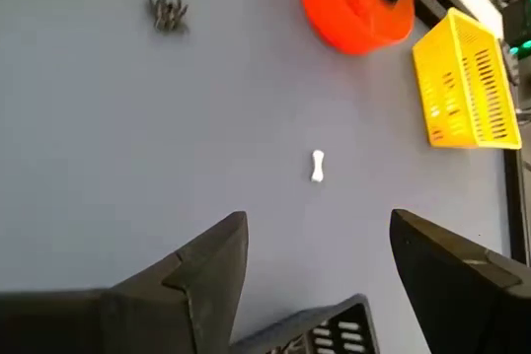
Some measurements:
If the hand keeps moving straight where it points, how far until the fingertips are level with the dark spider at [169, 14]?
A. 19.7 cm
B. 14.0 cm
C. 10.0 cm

B. 14.0 cm

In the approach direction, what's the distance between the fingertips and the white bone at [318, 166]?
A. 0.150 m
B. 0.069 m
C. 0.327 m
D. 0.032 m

A. 0.150 m

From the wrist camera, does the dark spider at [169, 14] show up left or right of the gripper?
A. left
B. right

A. left

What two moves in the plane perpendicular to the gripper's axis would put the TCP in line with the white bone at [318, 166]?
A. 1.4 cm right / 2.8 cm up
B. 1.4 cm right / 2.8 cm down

B. 1.4 cm right / 2.8 cm down

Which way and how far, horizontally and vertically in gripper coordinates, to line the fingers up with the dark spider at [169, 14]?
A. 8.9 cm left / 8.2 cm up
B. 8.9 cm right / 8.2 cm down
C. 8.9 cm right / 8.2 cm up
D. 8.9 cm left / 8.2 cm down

A. 8.9 cm left / 8.2 cm up

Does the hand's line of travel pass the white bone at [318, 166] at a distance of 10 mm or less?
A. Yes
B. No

B. No

